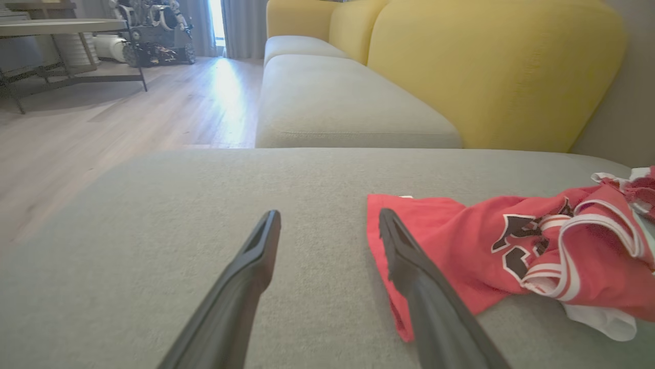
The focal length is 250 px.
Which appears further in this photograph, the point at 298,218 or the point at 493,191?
the point at 493,191

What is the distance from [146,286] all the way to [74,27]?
2086 millimetres

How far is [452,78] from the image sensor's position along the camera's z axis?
78.0cm

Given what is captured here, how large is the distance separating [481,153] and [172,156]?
0.547 meters

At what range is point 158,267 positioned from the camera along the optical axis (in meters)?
0.221

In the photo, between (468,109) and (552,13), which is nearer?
(552,13)

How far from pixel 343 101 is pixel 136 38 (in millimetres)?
2955

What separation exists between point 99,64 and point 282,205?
137.57 inches

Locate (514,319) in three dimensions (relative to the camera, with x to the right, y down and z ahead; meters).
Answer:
(0.158, 0.105, 0.204)

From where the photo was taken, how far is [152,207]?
286 millimetres

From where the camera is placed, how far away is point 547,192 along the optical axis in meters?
0.358

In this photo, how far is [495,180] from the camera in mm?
375

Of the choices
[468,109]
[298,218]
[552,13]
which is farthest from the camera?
[468,109]

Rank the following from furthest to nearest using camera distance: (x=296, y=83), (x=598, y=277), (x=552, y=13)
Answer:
(x=296, y=83) → (x=552, y=13) → (x=598, y=277)

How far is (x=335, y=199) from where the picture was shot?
0.310 m

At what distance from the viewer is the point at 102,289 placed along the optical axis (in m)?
0.201

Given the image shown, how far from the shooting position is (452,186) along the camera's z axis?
350 millimetres

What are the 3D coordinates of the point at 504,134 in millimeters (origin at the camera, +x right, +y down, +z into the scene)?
(471, -162, 650)

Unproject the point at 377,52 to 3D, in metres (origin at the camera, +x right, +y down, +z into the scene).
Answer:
(0.277, -0.787, 1.352)

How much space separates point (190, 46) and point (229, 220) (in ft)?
10.984

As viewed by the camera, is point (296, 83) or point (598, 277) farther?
point (296, 83)

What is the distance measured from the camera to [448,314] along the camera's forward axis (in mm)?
60

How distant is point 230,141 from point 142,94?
1.113 m
